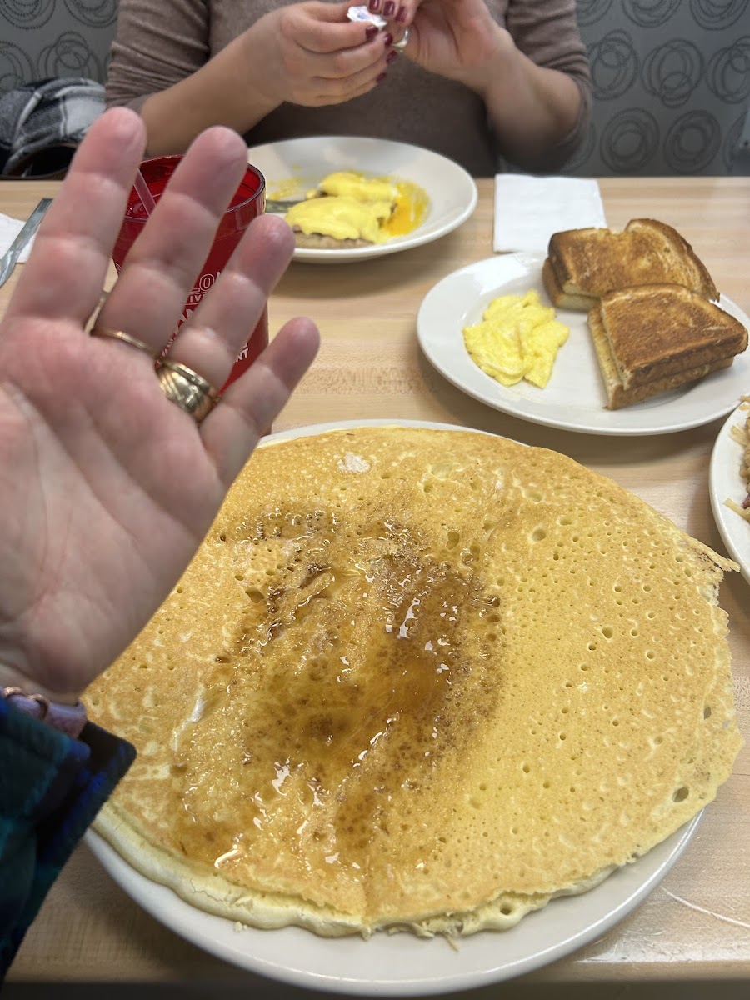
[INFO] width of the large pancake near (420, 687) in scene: 30.7 cm
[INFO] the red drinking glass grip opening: 9.0 cm
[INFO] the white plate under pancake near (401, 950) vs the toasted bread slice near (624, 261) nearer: the white plate under pancake
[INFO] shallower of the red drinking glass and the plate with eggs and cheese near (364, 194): the red drinking glass
